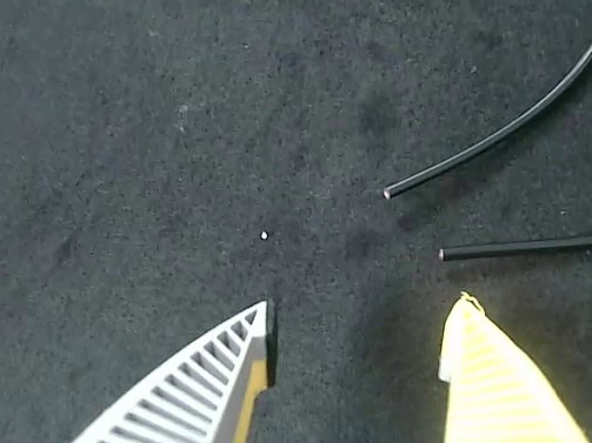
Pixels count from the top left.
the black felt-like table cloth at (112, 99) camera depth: 8 in
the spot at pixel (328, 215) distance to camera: 6 in
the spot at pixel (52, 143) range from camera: 8 in
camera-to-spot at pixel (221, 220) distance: 7 in
